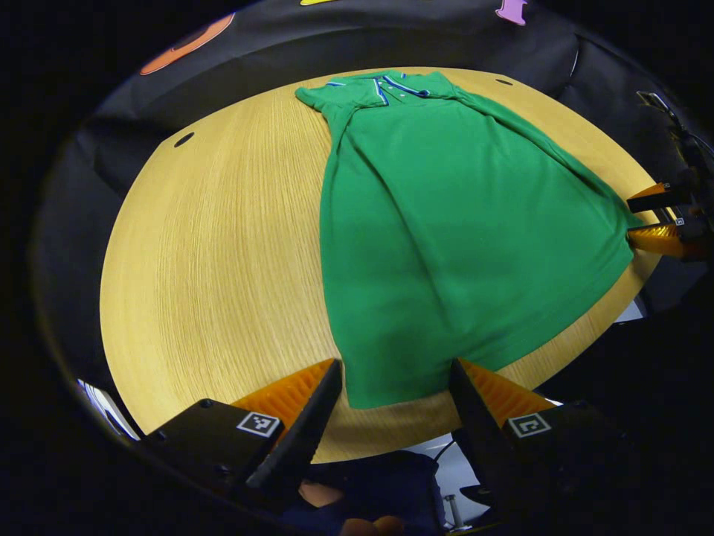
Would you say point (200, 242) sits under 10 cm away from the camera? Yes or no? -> No.
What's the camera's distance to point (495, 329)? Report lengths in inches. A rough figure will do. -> 5 in.
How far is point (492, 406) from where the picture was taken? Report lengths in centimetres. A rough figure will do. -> 8 cm.
